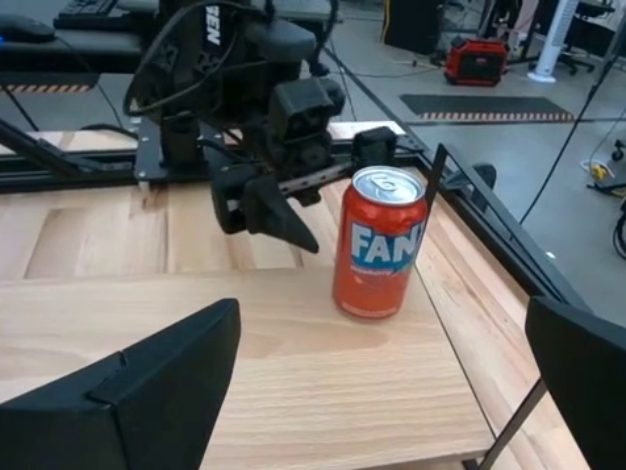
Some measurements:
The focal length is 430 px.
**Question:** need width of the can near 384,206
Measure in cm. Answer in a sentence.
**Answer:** The real-world width of the can near 384,206 is close to 6.0 cm.

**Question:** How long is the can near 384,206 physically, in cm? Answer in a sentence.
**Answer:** At its longest, the can near 384,206 measures roughly 12.5 cm.

